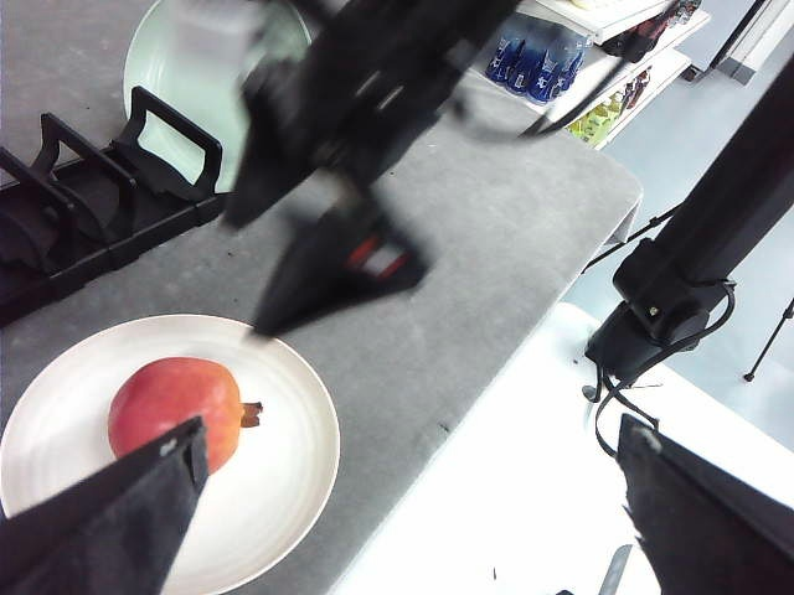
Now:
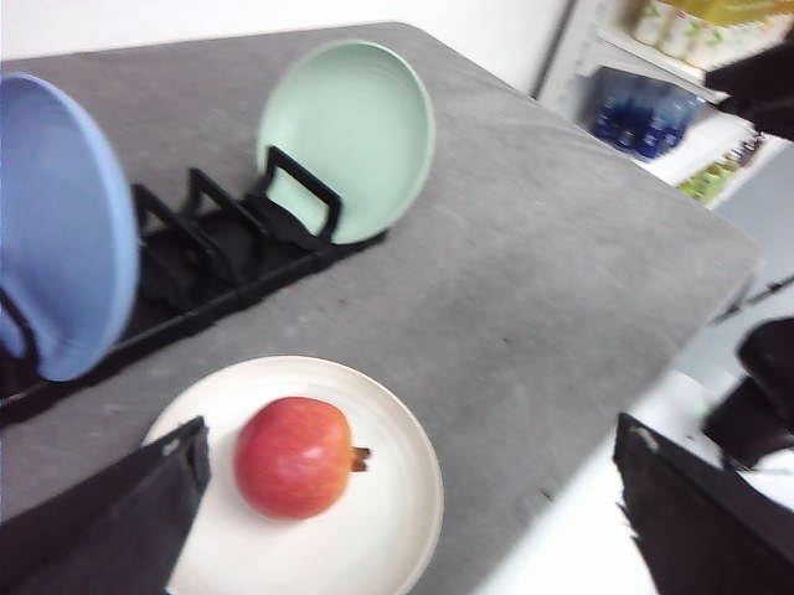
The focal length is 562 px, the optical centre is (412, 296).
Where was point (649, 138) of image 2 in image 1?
[540, 80]
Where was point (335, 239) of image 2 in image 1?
[218, 188]
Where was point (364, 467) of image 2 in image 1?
[257, 422]
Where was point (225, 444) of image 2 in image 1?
[101, 414]
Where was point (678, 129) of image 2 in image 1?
[567, 72]
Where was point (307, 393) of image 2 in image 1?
[189, 353]
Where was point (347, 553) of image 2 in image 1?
[247, 505]
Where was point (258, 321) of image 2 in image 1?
[136, 280]
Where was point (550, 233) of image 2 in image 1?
[444, 176]
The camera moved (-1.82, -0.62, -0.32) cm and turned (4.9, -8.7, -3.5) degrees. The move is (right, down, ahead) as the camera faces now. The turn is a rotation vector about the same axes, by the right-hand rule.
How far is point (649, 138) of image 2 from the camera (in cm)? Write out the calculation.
Same point in image 1: (540, 80)
Lens distortion: small
Corrected for the turn = (540, 80) rotated by (-4.9, 8.7, 3.5) degrees = (641, 135)
Parallax in x = 641 − 649 = -8 px, too small to triangulate
Depth ≈ 175.5 cm
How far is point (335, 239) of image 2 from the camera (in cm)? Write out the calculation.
Same point in image 1: (218, 188)
Lens distortion: small
Corrected for the turn = (218, 188) rotated by (-4.9, 8.7, 3.5) degrees = (316, 232)
Parallax in x = 316 − 335 = -19 px
Pixels from centre = 316 − 412 = -96 px
Depth = (focal length × move right − pixels from centre × move ahead) / parallax = (562 × (-1.82) − (-96) × (-0.32)) / (-19) = (-1022.84 − 30.72) / (-19) = -1053.56 / (-19) = 55.5 cm
